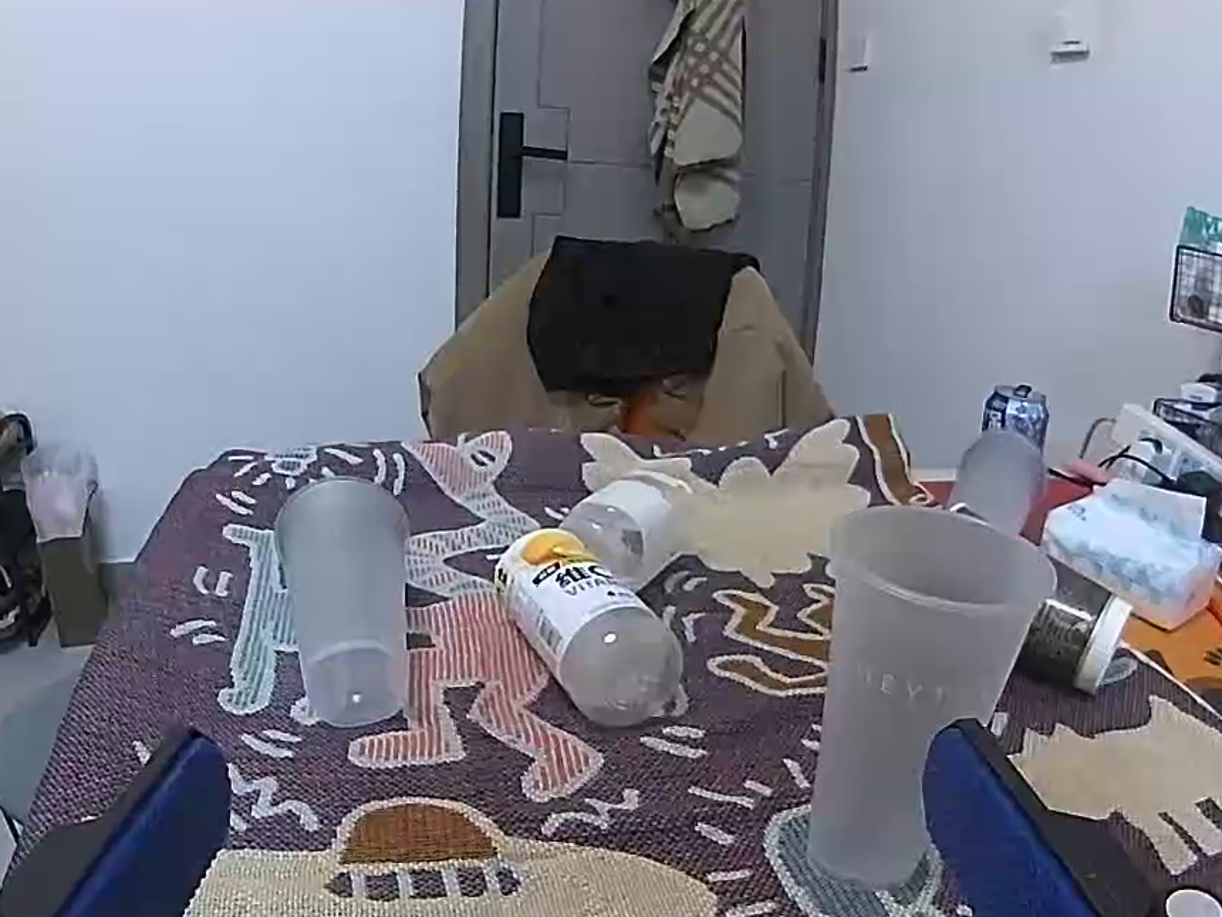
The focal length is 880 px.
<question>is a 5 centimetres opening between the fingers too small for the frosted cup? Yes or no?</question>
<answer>Yes.</answer>
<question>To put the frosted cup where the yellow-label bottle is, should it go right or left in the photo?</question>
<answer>Right.</answer>
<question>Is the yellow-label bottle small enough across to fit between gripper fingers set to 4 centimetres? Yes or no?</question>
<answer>No.</answer>
